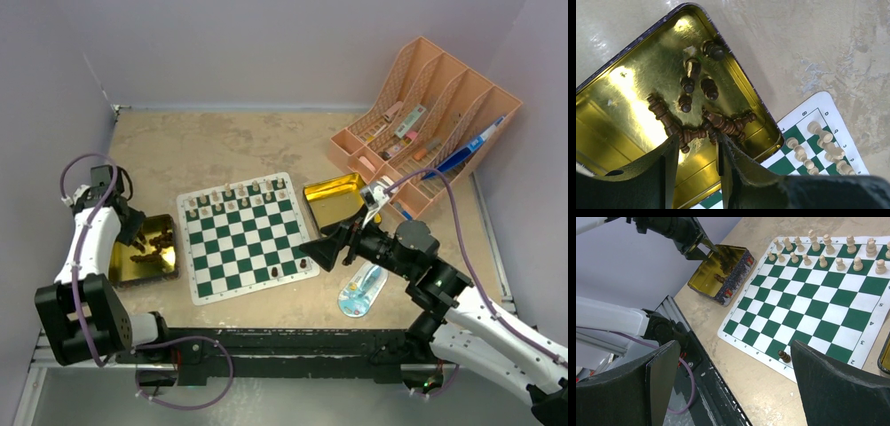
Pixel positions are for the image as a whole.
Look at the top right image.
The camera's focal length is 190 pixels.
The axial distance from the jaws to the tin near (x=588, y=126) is 4 centimeters.
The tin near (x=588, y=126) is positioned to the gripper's left.
